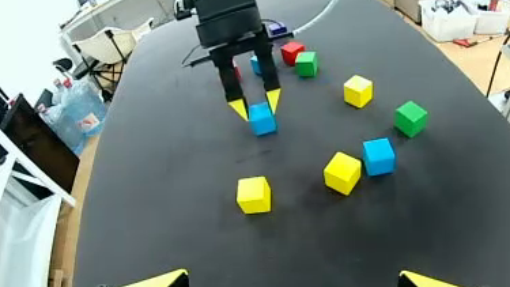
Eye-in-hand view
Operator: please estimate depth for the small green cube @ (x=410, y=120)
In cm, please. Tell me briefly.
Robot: Close to 33.0 cm.
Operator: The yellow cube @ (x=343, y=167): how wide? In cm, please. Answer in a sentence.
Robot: That'd be about 3.5 cm.
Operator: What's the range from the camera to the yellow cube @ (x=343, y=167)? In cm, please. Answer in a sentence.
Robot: Its depth is about 30.6 cm.
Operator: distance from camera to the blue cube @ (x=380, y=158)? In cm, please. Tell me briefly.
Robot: Maybe 30.5 cm.
